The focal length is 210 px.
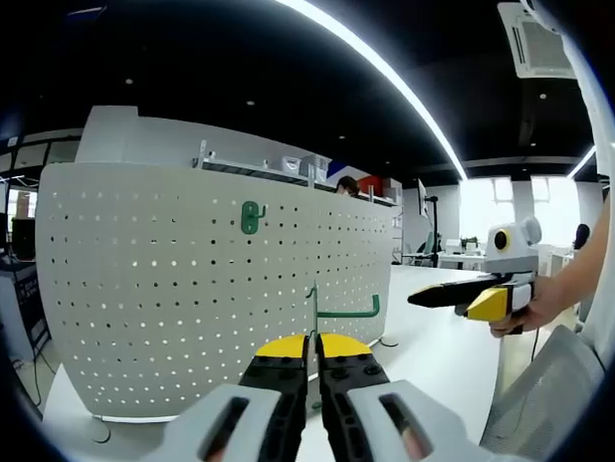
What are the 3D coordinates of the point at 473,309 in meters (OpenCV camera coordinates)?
(0.122, 0.056, 0.111)

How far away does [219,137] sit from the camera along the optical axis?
103.63 inches

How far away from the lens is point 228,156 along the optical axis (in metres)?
2.732

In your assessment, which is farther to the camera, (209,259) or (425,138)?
(425,138)

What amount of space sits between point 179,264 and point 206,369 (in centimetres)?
15.8

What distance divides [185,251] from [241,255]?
0.076m

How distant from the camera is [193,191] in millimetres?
229

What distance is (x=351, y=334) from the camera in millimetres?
433

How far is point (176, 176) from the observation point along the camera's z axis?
214 mm

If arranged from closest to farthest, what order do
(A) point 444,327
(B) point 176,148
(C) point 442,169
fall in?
(A) point 444,327
(B) point 176,148
(C) point 442,169

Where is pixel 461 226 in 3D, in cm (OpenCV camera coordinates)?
(394.0, -13.9, 435.3)

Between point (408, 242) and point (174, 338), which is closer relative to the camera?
point (174, 338)

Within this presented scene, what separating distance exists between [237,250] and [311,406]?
11.23 inches

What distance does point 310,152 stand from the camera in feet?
12.417

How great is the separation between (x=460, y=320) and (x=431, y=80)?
272.7 cm

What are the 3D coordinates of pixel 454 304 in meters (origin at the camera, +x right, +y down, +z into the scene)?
(0.176, 0.086, 0.196)

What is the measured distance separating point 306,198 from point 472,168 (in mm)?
5649

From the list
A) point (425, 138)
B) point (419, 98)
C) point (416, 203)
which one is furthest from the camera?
point (416, 203)

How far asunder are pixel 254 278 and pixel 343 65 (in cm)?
246.2

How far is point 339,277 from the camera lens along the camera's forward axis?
0.399m

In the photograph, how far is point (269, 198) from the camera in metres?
0.299

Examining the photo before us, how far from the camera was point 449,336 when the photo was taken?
0.470 m

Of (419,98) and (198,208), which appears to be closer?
(198,208)
